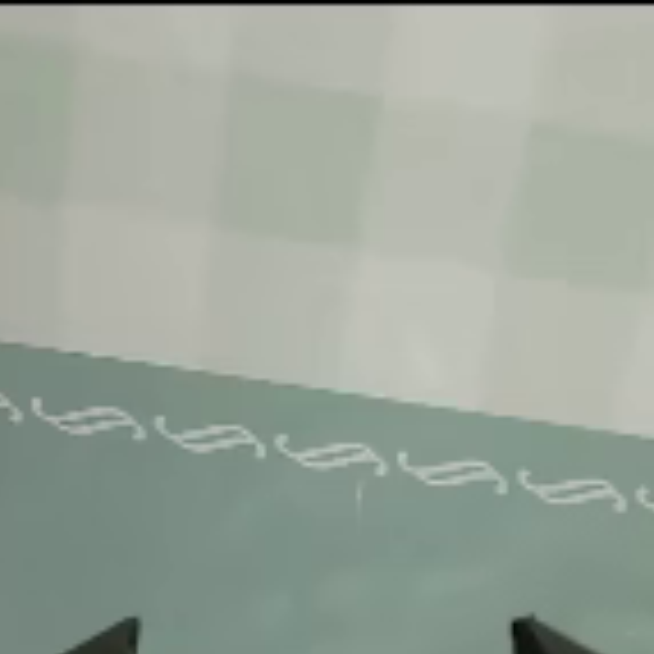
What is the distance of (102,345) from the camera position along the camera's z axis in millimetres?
298

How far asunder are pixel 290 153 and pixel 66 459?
108 mm

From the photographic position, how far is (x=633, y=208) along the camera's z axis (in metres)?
0.30

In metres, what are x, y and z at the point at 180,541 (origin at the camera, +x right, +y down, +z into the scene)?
(-0.044, 0.064, 0.307)

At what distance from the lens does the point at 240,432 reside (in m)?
0.30

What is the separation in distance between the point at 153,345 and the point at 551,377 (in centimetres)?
11.4

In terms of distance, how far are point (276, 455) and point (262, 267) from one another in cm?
5.4

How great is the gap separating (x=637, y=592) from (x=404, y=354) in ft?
0.33

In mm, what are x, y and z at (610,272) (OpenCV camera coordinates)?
(80, -15, 299)

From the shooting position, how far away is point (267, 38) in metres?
0.29

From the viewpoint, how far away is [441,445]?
0.995ft

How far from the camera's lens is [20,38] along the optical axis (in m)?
0.29

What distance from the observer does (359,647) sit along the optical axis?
0.31 meters

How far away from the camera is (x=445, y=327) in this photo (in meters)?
0.30

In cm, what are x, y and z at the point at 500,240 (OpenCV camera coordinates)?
(4.8, -2.4, 29.7)

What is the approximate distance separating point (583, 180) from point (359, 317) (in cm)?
7.2

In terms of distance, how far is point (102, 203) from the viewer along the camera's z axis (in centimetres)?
29.3

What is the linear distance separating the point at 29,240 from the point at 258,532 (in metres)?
0.11
